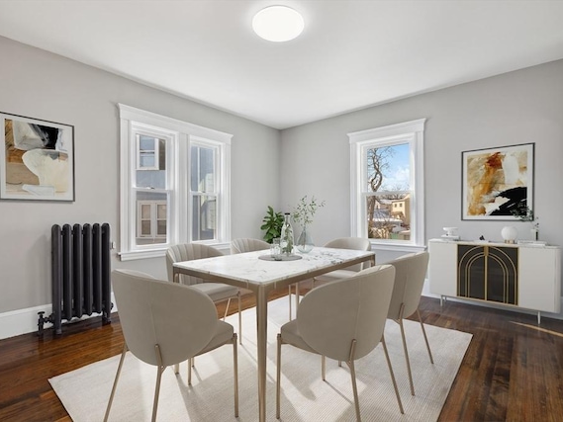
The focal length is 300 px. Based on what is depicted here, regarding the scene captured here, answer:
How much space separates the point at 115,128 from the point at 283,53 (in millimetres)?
2126

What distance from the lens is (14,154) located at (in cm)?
289

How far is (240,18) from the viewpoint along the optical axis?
2.50 m

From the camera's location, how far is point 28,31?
2.73 m

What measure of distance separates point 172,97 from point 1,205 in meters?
2.26

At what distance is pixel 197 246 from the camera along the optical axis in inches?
111

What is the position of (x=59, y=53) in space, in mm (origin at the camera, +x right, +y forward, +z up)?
(-2255, 3137, 1605)

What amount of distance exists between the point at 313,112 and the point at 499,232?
10.1 ft

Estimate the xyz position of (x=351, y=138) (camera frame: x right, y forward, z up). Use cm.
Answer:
(113, 480, 116)

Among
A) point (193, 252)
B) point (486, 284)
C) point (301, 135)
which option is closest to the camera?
point (193, 252)

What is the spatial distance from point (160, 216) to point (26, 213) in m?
1.39

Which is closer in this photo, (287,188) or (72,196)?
(72,196)

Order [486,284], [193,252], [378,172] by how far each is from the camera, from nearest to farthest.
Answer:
[193,252]
[486,284]
[378,172]

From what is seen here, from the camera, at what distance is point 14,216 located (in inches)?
114

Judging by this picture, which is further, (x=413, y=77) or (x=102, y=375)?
(x=413, y=77)

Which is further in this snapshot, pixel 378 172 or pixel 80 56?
pixel 378 172

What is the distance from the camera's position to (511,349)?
2.47 m

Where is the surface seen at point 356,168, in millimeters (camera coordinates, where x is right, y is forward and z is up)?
(1205, 4779, 679)

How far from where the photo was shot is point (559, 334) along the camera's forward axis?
274 centimetres

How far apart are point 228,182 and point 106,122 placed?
186 centimetres

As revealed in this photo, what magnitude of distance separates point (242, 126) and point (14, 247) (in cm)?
341

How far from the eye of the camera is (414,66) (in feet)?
10.8

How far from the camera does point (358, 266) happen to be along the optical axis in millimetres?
3373
